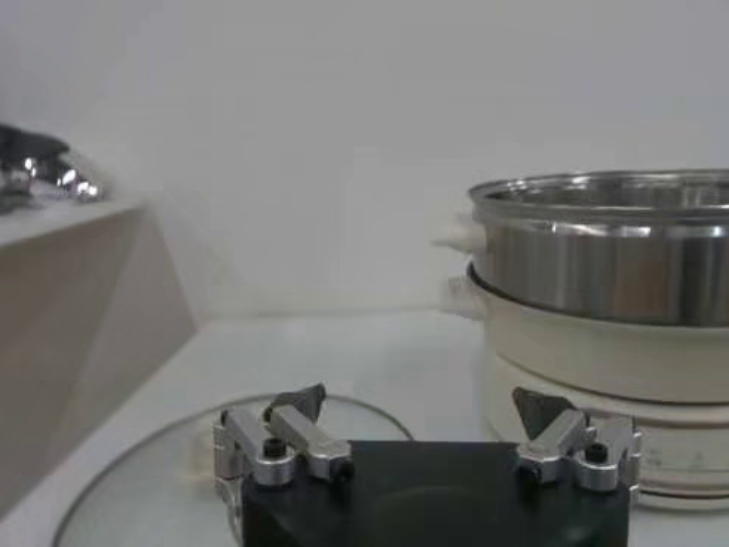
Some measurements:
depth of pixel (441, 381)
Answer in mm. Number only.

560

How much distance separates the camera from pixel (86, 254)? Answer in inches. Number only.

32.6

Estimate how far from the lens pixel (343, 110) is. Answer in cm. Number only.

73.5

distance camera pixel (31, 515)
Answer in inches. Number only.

16.9

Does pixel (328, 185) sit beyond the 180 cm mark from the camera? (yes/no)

no

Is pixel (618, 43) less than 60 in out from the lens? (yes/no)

yes

